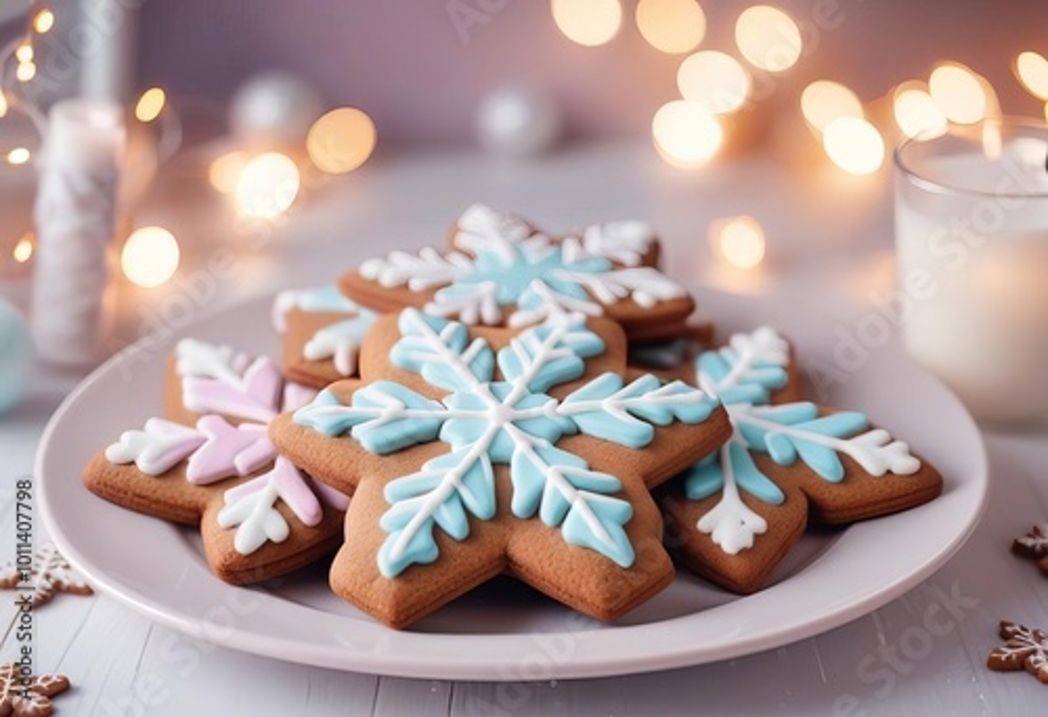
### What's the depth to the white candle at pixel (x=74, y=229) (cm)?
75.1

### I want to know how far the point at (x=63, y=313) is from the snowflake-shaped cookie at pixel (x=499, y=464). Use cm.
21.2

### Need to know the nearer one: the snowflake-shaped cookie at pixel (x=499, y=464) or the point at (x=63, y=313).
snowflake-shaped cookie at pixel (x=499, y=464)

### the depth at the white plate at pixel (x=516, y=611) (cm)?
58.5

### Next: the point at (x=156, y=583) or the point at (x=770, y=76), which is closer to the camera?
point at (x=156, y=583)

